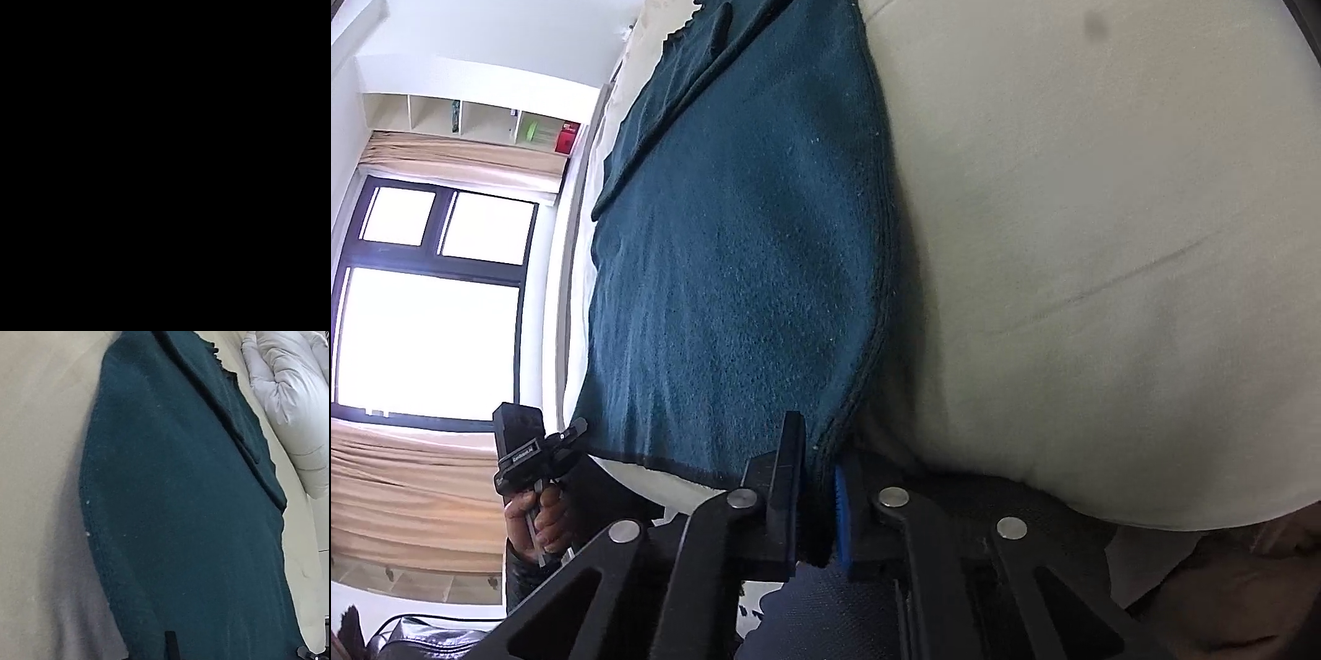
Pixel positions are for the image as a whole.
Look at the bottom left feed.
**Question:** From this vantage point, how far off is the spot at pixel (70, 479)?
A. 91 millimeters
B. 145 millimeters
**Answer:** B

**Question:** What's the front-to-back distance from the spot at pixel (99, 514) to the folded white duvet at (300, 402), relative to the camera?
A. 565 millimeters
B. 153 millimeters
C. 294 millimeters
D. 1086 millimeters
**Answer:** A

**Question:** The spot at pixel (21, 555) is how far from the camera?
A. 228 millimeters
B. 108 millimeters
C. 52 millimeters
**Answer:** B

**Question:** I want to know how far the folded white duvet at (300, 402) is from the spot at pixel (21, 555).
A. 812 millimeters
B. 1230 millimeters
**Answer:** A

